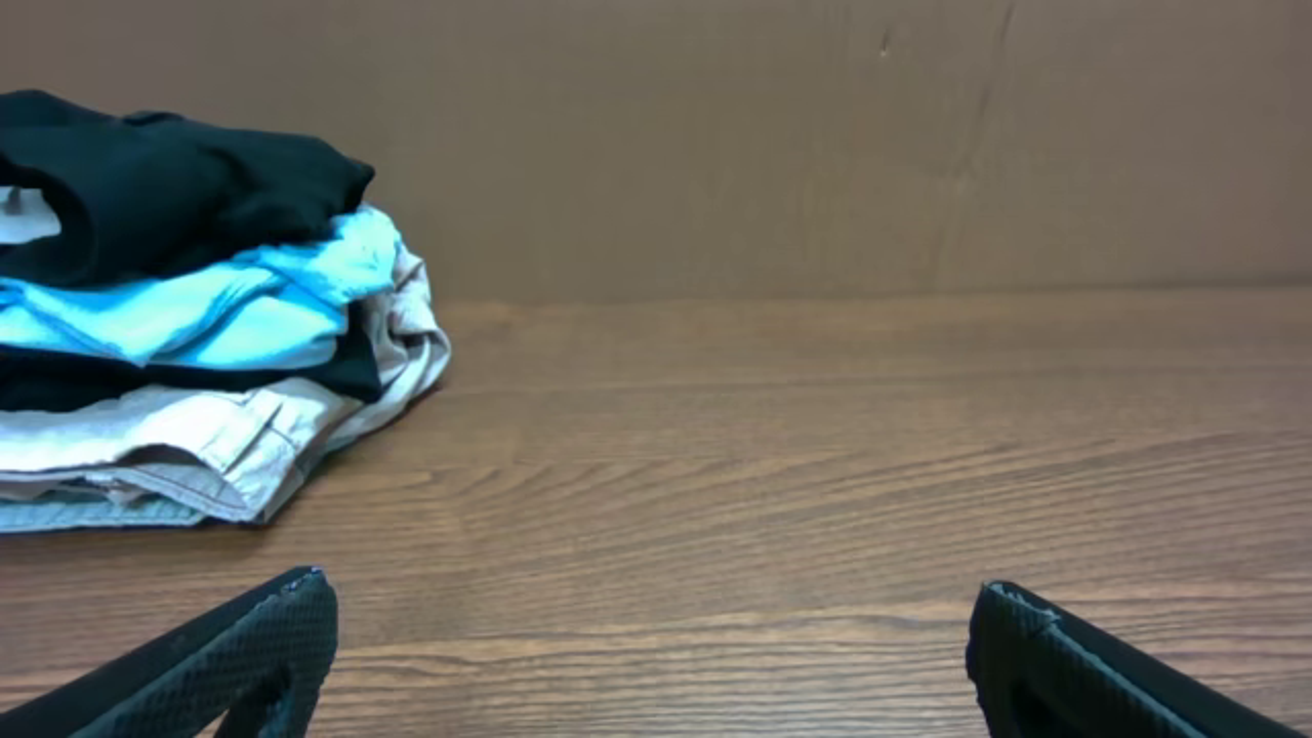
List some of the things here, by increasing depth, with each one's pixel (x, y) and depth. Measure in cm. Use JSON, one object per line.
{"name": "black cloth", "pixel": [134, 195], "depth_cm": 29.3}
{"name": "black cloth", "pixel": [29, 378], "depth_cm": 32.2}
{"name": "light blue denim garment", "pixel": [58, 511], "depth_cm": 32.8}
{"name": "light blue denim garment", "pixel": [265, 306], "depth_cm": 33.6}

